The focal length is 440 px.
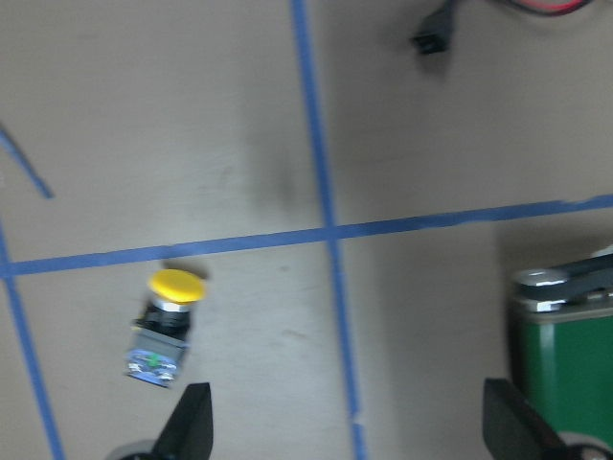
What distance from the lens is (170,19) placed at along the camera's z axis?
0.302 meters

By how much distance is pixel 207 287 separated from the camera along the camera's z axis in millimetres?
332

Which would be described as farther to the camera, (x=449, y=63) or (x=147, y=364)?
(x=147, y=364)

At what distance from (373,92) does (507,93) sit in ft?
0.309

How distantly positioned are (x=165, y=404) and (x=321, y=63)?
28.5cm

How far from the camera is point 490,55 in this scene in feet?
1.000

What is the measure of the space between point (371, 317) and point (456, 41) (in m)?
0.206

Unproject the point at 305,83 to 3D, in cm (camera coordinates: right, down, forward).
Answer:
(-0.4, -10.1, 30.8)

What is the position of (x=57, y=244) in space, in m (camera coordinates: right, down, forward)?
(-0.190, 0.012, 0.333)

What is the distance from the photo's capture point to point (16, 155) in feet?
1.059

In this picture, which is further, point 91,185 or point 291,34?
point 91,185

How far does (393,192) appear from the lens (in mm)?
321

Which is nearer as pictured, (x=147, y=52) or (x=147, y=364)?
(x=147, y=52)

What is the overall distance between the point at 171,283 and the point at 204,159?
0.304 ft

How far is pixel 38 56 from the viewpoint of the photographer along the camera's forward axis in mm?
310

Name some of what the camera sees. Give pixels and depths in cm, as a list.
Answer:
- yellow-capped black plastic push-button (165, 327): 32.8 cm

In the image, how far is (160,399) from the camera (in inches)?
13.83

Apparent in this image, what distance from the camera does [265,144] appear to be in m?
0.315
